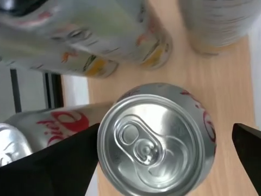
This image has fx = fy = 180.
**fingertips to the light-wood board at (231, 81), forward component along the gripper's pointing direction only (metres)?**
0.084m

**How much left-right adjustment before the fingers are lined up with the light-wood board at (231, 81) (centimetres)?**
Right by 7.4cm

